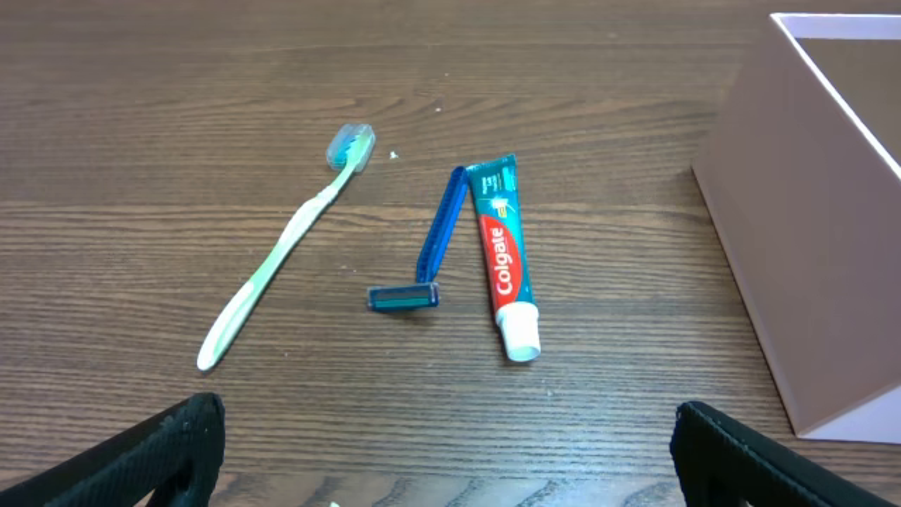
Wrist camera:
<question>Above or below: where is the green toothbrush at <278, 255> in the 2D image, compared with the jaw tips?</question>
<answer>above</answer>
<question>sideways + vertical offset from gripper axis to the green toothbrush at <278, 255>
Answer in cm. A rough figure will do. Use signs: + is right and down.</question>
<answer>[-10, 5]</answer>
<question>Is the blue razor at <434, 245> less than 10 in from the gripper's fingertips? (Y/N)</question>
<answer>Y</answer>
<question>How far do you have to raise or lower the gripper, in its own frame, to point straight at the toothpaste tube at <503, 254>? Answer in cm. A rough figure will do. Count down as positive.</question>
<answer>4</answer>
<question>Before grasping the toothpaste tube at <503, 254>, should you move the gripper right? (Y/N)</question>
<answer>Y</answer>
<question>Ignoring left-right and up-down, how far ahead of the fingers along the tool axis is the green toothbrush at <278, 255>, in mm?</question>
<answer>169</answer>
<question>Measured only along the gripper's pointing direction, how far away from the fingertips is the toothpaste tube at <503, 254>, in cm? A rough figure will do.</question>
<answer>15</answer>
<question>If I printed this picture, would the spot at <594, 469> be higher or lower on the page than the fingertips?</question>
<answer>lower</answer>
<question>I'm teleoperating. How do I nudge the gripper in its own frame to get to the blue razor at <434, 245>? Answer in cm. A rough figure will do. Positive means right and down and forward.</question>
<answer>[-1, 4, 17]</answer>
